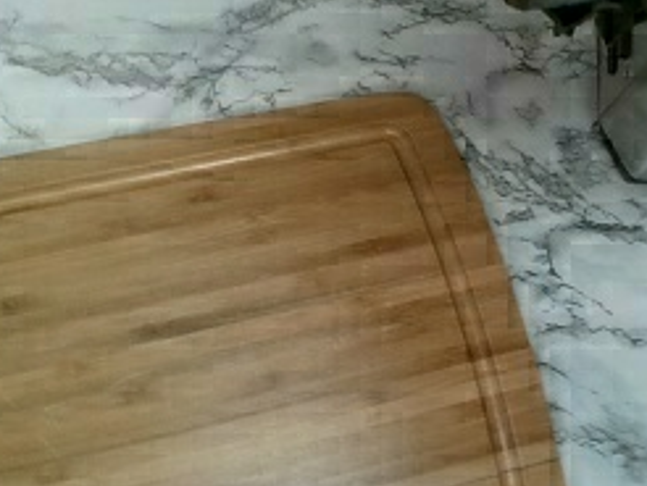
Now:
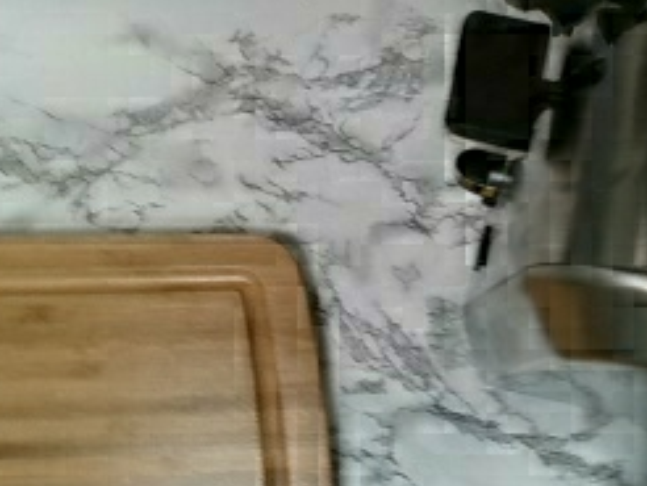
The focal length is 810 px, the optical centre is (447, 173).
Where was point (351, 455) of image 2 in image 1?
[517, 277]
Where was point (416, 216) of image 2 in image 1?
[525, 60]
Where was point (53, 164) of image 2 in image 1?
[174, 69]
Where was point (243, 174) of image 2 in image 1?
[356, 50]
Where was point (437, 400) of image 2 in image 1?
[584, 216]
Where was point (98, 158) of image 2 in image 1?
[217, 58]
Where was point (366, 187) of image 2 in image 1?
[473, 43]
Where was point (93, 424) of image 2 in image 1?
[282, 282]
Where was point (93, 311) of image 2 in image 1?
[255, 183]
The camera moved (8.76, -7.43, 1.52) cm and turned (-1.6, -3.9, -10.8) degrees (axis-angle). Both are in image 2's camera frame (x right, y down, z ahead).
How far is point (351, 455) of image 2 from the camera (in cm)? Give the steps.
In image 1: (517, 277)
Lens distortion: small
With the camera's turn undone = (517, 277) rotated by (1.6, 3.9, 10.8) degrees = (554, 271)
Shift in x = 554 - 351 = 203 px
Pixels from centre = 554 - 447 = 107 px
Depth = (focal length · move right - pixels from centre · move ahead) / shift = (810 · 8.76 - 107 · 1.52) / 203 = (7095.6 - 162.64) / 203 = 6932.96 / 203 = 34.2 cm
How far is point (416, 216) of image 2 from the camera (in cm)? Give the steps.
In image 1: (525, 60)
Lens distortion: small
With the camera's turn undone = (525, 60) rotated by (1.6, 3.9, 10.8) degrees = (604, 58)
Shift in x = 604 - 416 = 188 px
Pixels from centre = 604 - 447 = 157 px
Depth = (focal length · move right - pixels from centre · move ahead) / shift = (810 · 8.76 - 157 · 1.52) / 188 = (7095.6 - 238.64) / 188 = 6856.96 / 188 = 36.5 cm
